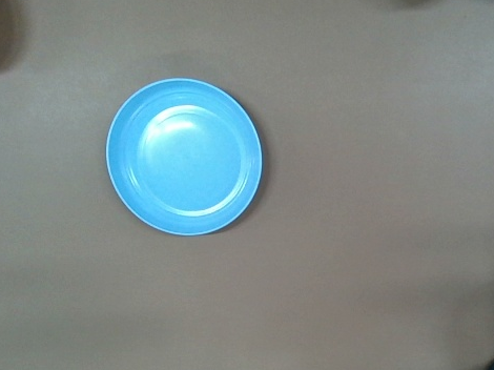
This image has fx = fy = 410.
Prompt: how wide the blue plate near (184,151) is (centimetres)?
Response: approximately 20.0 cm

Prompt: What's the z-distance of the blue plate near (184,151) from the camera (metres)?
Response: approximately 0.540 m

